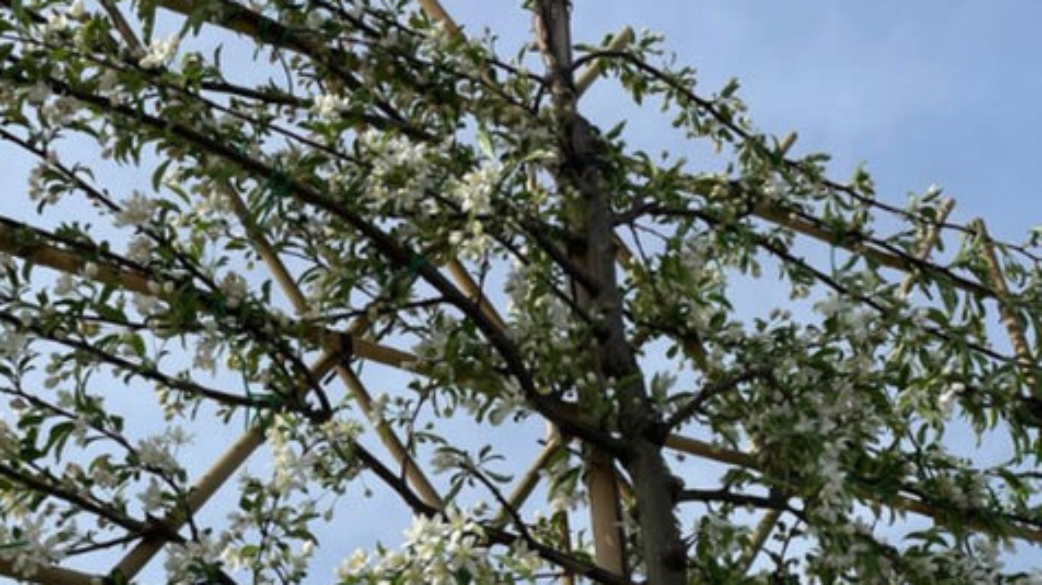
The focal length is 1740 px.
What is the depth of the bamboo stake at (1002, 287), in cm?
365.8
